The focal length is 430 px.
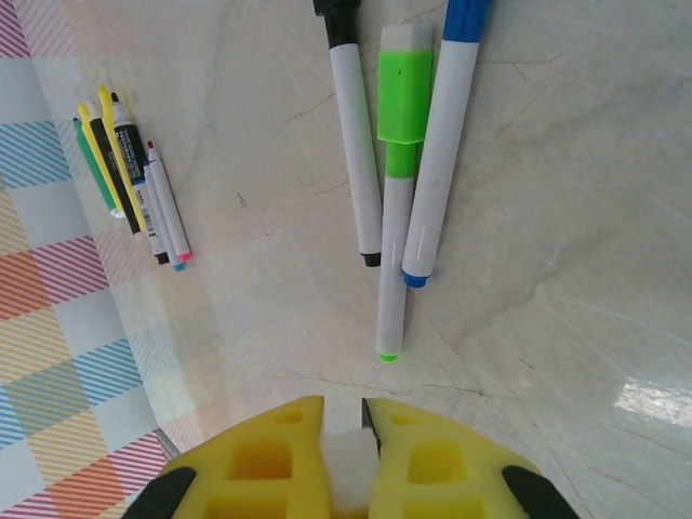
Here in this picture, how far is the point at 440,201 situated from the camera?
0.12 metres

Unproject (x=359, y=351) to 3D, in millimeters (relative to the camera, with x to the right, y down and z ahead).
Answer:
(8, 40, 188)

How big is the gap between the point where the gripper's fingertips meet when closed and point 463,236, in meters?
0.07

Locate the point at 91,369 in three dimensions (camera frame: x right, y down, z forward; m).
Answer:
(-0.392, 0.170, 0.661)

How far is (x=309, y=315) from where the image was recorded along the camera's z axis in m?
0.21

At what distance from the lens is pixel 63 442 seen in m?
0.64

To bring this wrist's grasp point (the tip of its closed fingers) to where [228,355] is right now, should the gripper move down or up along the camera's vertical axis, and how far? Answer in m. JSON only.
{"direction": "down", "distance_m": 0.036}

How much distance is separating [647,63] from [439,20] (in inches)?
2.04

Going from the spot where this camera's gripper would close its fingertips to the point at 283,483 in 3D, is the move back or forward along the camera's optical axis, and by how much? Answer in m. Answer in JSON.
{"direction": "back", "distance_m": 0.034}

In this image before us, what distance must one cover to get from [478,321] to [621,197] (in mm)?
56

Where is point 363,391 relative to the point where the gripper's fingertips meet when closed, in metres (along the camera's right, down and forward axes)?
(0.009, 0.025, 0.102)

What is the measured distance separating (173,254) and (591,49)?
29.5 cm

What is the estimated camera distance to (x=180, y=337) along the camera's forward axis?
41.3cm

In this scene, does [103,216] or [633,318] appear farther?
[103,216]

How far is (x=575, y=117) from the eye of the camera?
0.10m

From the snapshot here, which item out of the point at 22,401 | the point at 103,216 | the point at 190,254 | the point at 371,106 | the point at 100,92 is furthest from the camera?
the point at 22,401

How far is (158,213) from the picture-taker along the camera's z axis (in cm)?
31.7

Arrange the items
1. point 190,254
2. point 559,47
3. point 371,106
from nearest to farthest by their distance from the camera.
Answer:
point 559,47 < point 371,106 < point 190,254

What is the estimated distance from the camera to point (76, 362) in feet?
2.13

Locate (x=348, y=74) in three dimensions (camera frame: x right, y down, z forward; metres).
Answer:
(0.002, -0.059, 0.134)

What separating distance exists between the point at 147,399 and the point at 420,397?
0.68 m

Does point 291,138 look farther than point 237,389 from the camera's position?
No

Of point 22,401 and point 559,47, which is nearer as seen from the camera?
point 559,47

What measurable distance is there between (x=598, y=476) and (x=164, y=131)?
0.29 m

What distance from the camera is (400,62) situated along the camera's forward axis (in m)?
0.11

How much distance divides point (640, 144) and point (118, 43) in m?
0.33

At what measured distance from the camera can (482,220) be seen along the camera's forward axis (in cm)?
12.1
